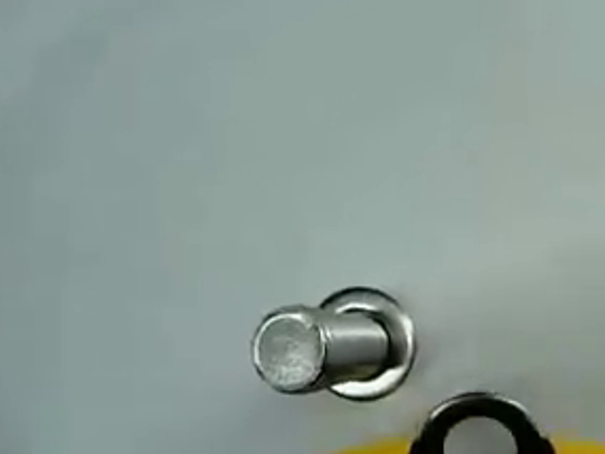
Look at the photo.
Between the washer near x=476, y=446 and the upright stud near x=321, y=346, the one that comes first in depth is the upright stud.
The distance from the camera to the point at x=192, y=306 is 19.3 cm.
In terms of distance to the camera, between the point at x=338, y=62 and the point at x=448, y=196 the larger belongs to the point at x=338, y=62.
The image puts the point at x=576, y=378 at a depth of 12.4 cm.
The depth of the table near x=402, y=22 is 18.6 cm.
